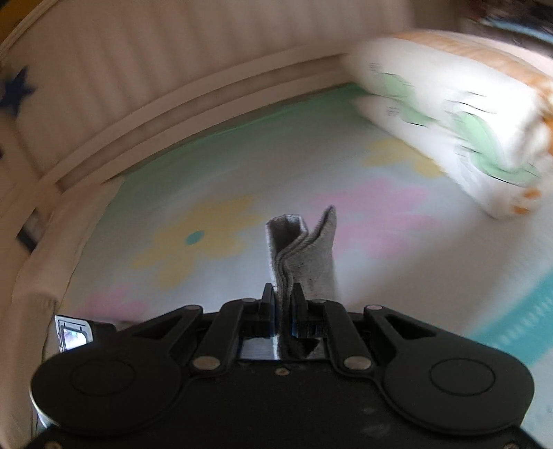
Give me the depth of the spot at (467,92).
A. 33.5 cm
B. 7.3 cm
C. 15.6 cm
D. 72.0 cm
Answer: A. 33.5 cm
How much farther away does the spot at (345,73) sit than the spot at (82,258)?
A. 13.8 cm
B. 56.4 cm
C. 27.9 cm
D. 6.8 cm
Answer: C. 27.9 cm
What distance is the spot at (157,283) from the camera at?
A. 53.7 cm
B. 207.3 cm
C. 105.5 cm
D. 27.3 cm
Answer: A. 53.7 cm
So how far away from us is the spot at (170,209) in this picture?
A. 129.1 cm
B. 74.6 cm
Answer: B. 74.6 cm
